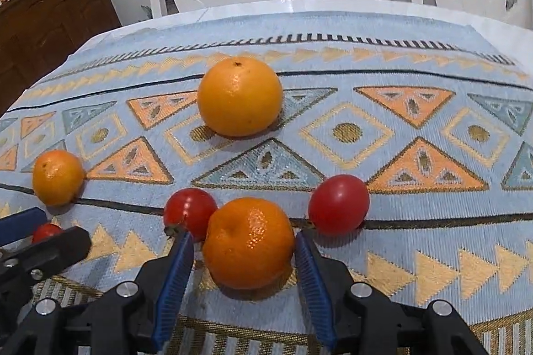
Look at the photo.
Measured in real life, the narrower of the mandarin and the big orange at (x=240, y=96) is the mandarin.
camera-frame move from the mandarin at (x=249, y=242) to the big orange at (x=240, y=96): 0 centimeters left, 7 centimeters up and 5 centimeters forward
